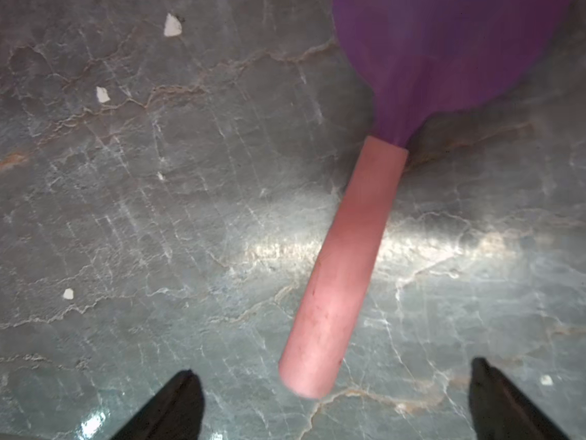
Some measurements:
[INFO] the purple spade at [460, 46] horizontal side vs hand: Right
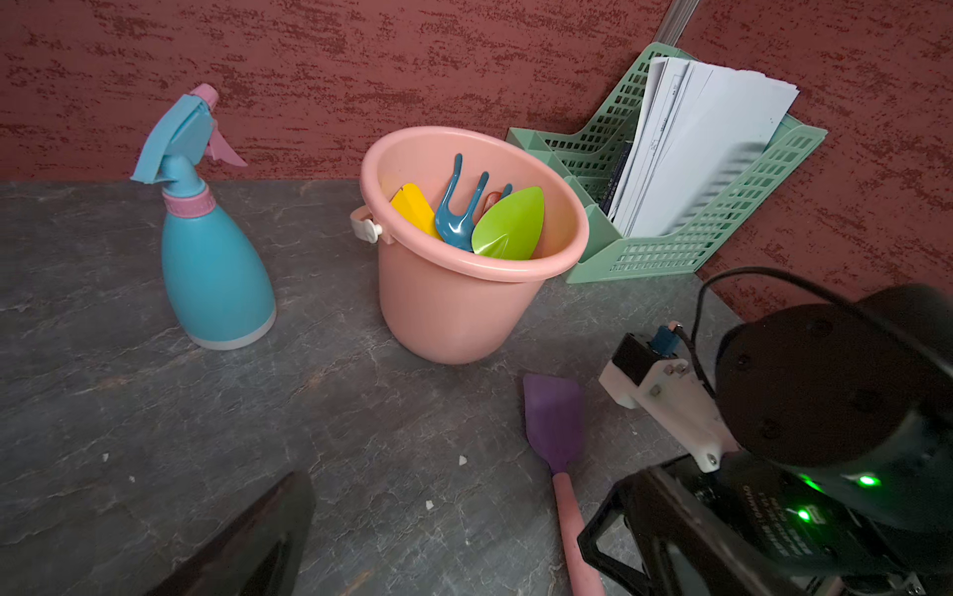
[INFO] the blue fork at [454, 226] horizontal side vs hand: Left
